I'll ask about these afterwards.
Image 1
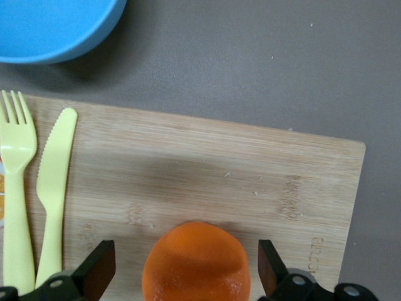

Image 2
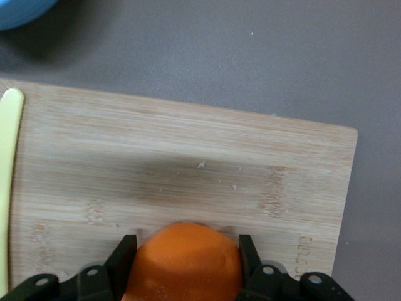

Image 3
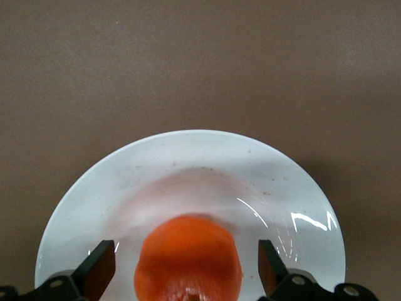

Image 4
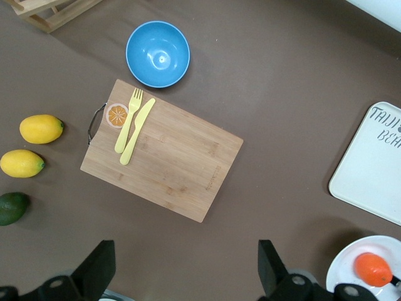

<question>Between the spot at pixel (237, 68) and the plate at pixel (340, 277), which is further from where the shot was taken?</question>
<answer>the plate at pixel (340, 277)</answer>
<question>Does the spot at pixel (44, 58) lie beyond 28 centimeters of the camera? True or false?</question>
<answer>true</answer>
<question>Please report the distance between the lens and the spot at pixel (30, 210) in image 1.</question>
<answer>18.5 centimeters</answer>
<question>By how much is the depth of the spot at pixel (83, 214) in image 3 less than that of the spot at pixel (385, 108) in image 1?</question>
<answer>3.5 centimeters</answer>
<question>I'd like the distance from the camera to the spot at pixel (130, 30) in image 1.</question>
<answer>19.0 centimeters</answer>
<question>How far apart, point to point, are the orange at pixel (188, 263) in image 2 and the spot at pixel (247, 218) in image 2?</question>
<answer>6.3 centimeters</answer>
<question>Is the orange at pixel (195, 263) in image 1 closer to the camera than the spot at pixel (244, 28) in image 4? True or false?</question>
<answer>true</answer>
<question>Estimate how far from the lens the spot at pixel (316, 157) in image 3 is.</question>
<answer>20.7 centimeters</answer>
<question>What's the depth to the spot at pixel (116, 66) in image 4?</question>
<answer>55.8 centimeters</answer>
